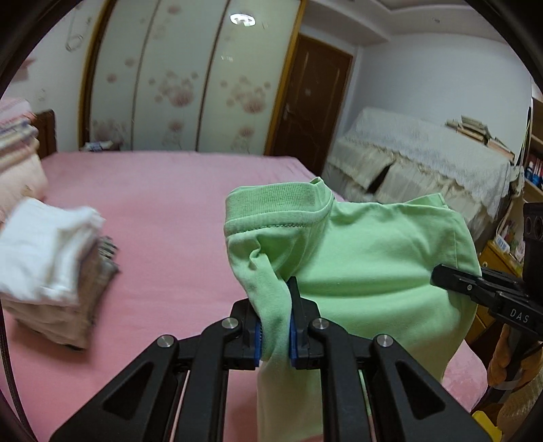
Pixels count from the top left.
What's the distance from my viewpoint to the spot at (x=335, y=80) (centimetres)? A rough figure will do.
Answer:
224 cm
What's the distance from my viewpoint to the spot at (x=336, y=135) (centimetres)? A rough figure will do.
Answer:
269 cm
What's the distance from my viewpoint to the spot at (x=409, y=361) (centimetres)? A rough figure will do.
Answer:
5 cm
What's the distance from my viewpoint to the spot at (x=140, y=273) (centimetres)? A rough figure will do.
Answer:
41 cm
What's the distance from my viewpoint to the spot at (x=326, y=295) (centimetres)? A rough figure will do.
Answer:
13 cm
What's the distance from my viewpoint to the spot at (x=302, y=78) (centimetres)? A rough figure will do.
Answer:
216 cm
